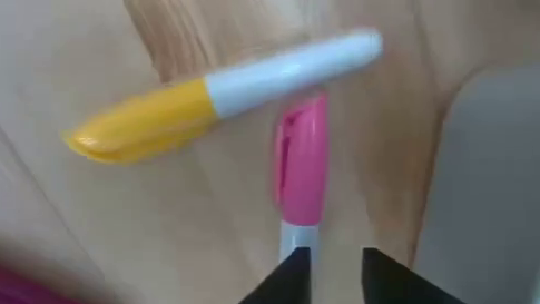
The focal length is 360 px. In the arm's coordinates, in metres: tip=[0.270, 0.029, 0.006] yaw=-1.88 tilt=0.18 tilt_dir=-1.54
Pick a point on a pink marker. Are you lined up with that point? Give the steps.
Pink marker: pixel (301, 163)
Spot straight below the gripper: (323, 236)
Offset right in the picture ≈ -0.009 m
Offset up in the picture ≈ 0.027 m
Picture right, in the arm's axes = (cos(yaw), sin(yaw)) = (cos(-1.88), sin(-1.88)) = (-0.304, -0.953)
Picture up, in the arm's axes = (-sin(yaw), cos(yaw)) = (0.953, -0.304)
Move = offset right × picture right + offset up × picture up = -0.009 × (-0.304, -0.953) + 0.027 × (0.953, -0.304) = (0.028, 0.000) m
New position = tip + move = (0.270, 0.029) + (0.028, 0.000) = (0.298, 0.029) m
Distance to move = √(0.028² + 0.000²) = 0.028 m
Lined up (within 0.02 m)? 0.028 ≥ 0.02, so no
